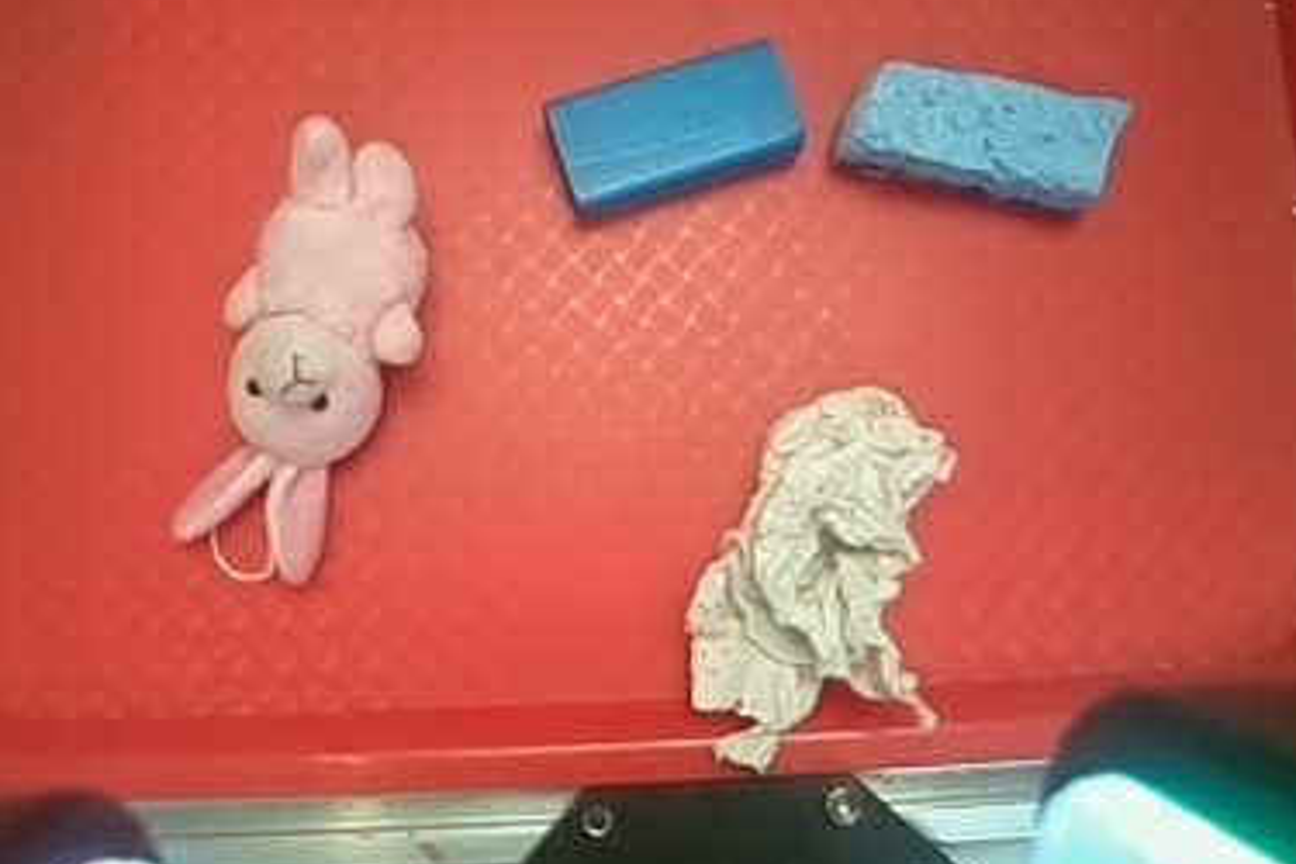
Prompt: width of the blue block? Don't use digits.
Response: three centimetres

Prompt: Work out how long the blue block is. Don't use digits.
Response: six centimetres

Prompt: Give the depth of the blue block relative to the camera. Don't use digits.
Response: twenty-nine centimetres

